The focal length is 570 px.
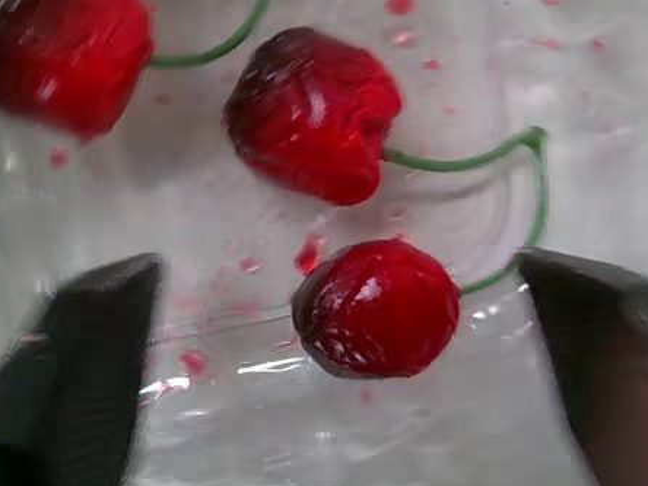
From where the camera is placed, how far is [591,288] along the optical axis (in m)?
0.08

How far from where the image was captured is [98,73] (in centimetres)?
9.1

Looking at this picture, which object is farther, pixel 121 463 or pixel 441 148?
pixel 441 148

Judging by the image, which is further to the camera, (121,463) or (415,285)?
(415,285)

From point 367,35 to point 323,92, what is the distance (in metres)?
0.02

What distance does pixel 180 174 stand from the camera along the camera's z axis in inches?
4.56

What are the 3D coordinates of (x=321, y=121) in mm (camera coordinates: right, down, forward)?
(0, -22, 104)

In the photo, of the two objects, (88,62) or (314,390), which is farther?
(314,390)

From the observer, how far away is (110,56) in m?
0.09

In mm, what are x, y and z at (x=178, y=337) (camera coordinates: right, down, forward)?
(-31, 20, 122)

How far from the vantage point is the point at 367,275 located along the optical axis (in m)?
0.10

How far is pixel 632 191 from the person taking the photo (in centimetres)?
12.5

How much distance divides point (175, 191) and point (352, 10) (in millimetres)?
51

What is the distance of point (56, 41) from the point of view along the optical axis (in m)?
0.09

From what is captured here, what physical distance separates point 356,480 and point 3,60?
107 mm

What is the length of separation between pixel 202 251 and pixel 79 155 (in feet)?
0.10

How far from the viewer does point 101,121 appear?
0.318 ft
